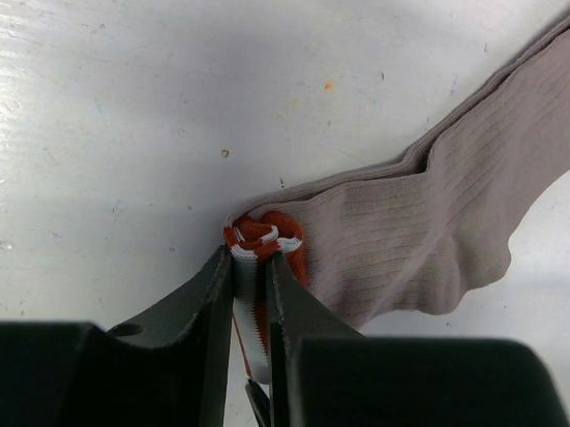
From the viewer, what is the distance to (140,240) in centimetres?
14.0

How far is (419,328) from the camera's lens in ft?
0.76

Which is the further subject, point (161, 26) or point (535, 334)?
point (535, 334)

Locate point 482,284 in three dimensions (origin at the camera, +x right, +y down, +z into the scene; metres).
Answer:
(0.112, 0.040, 0.233)

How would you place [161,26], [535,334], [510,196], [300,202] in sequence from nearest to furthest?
[161,26] → [300,202] → [510,196] → [535,334]

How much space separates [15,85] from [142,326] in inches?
3.06

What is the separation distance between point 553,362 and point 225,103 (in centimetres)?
34.4

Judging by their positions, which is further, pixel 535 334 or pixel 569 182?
pixel 535 334

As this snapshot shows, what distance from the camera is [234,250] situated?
0.14m

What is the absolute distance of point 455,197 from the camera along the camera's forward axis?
0.630ft

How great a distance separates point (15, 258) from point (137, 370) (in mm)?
104

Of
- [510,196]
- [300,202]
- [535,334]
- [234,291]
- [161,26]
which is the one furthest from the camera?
[535,334]

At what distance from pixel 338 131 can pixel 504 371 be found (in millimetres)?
127

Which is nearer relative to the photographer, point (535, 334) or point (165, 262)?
point (165, 262)

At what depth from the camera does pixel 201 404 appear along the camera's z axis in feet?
0.25

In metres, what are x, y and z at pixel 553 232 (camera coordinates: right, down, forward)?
(0.159, 0.011, 0.244)

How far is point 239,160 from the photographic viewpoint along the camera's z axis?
142 mm

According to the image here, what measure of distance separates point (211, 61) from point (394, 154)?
0.09 meters

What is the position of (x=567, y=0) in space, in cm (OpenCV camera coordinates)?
(11.6, -8.8, 16.9)

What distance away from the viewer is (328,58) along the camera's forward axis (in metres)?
0.14

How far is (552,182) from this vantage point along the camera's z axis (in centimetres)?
22.1

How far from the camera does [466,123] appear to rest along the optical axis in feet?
0.58

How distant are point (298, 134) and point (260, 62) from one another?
1.16 inches
